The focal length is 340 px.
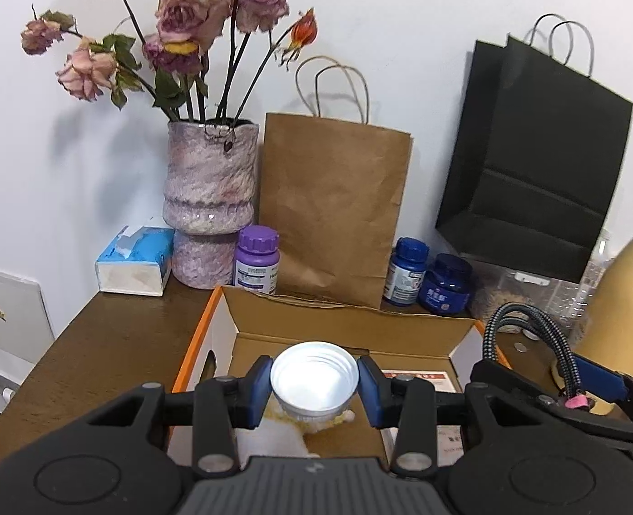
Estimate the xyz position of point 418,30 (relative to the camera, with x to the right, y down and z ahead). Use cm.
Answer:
(15.1, -34.3, 40.9)

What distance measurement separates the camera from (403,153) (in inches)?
17.35

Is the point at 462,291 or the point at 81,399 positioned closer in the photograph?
the point at 81,399

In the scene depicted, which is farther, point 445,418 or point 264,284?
point 264,284

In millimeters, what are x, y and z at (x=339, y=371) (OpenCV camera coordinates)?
(9, 46, 131)

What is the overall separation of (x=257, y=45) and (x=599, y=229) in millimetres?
597

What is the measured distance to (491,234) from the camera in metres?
0.424

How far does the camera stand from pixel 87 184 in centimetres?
52.7

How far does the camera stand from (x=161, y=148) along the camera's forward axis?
19.83 inches

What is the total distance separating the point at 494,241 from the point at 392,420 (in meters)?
0.406

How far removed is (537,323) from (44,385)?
44.8 cm

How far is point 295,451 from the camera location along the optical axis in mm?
225

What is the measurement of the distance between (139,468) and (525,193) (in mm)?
495

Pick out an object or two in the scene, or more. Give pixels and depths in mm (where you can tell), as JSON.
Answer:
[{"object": "brown paper bag", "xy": [333, 205], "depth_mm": 457}, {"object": "open cardboard box", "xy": [345, 323], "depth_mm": 394}, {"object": "yellow flask", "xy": [626, 296]}]

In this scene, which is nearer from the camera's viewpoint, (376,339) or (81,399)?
(81,399)

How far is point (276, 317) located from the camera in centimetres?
38.9

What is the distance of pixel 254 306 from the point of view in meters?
0.382

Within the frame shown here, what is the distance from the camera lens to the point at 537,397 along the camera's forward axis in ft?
0.362
